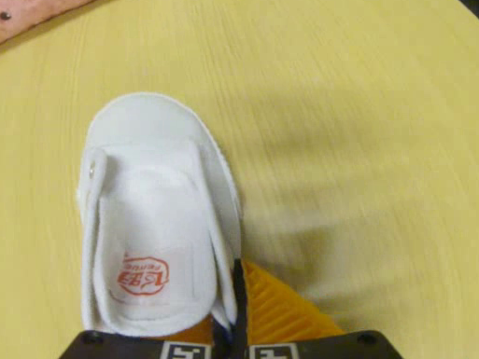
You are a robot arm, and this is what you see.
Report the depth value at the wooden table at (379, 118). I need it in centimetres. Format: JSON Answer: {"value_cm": 19.7}
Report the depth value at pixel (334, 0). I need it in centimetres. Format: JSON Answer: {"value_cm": 24.9}
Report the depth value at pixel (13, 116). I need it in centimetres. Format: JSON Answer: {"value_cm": 22.0}
